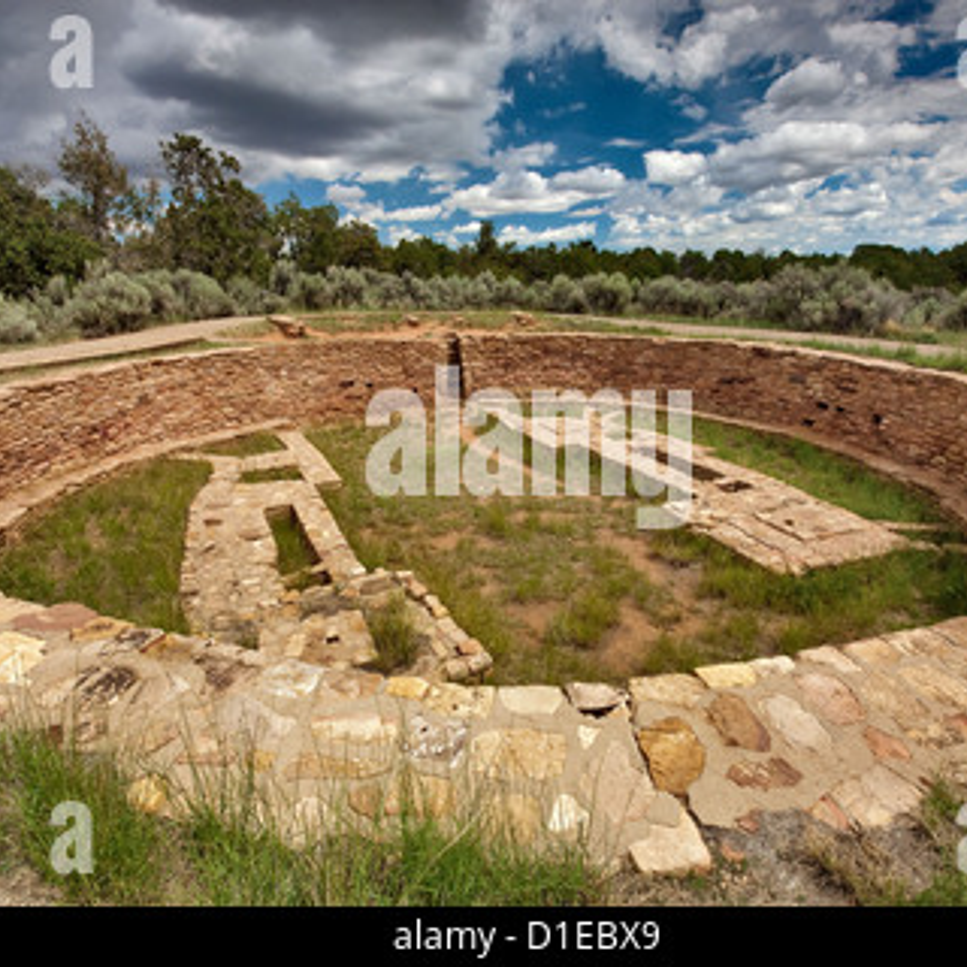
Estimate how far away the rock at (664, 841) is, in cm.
209.6
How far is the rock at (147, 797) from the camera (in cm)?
221.1
